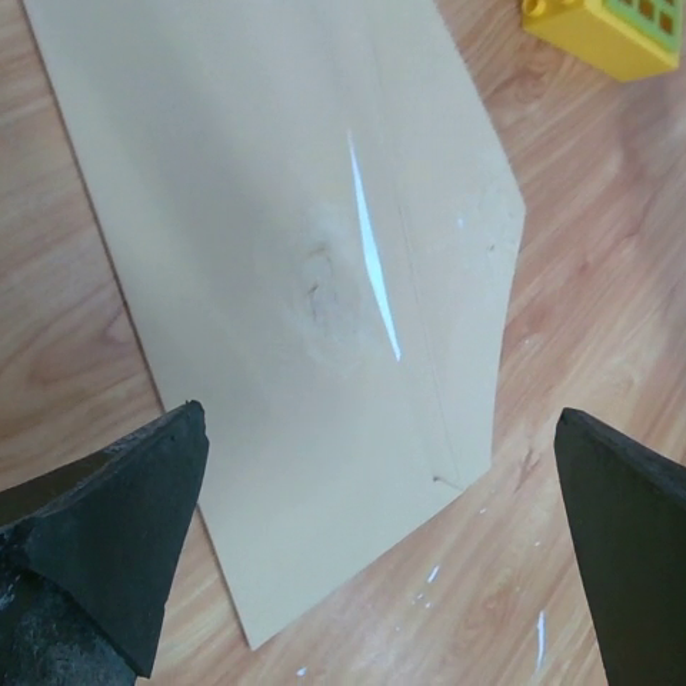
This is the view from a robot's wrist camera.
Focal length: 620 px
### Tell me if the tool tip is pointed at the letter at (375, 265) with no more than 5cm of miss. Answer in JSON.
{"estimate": true}

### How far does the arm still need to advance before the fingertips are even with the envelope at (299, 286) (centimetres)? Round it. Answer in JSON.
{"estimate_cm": 7}

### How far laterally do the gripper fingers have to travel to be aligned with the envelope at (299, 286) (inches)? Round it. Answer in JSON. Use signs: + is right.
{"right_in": -1}

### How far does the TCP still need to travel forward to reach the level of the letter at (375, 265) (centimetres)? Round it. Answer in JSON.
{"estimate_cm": 9}

